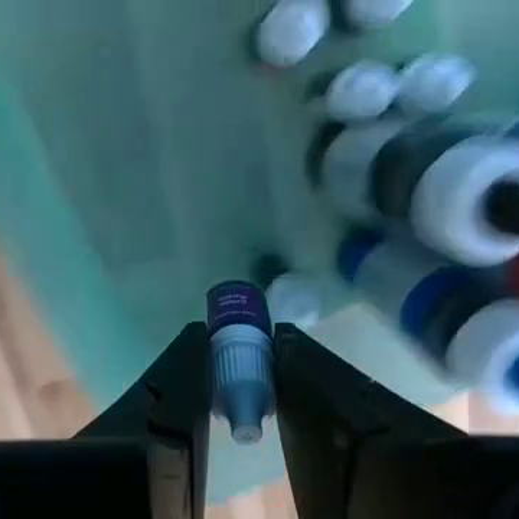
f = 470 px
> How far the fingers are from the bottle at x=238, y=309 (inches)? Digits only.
0.3
